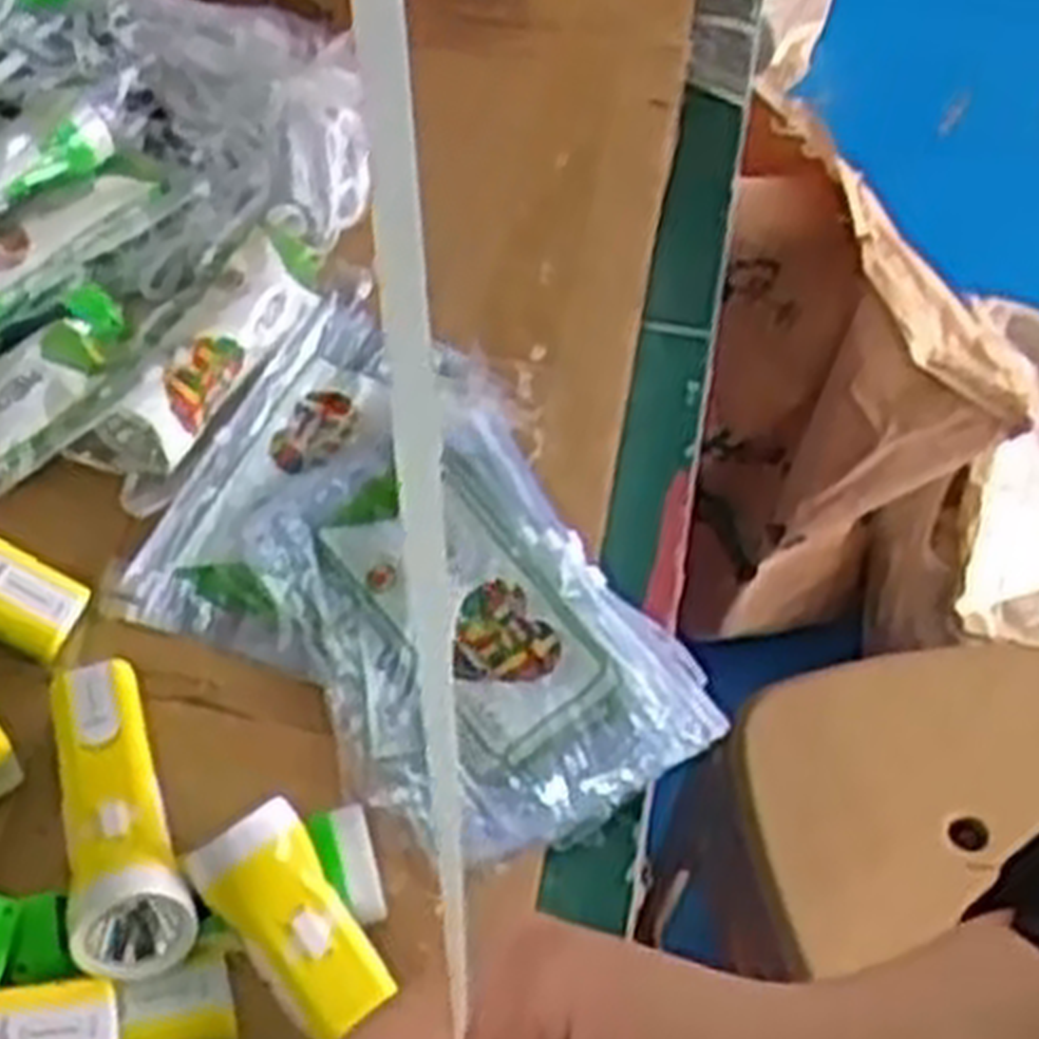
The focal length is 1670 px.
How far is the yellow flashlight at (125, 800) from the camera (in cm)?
77.2
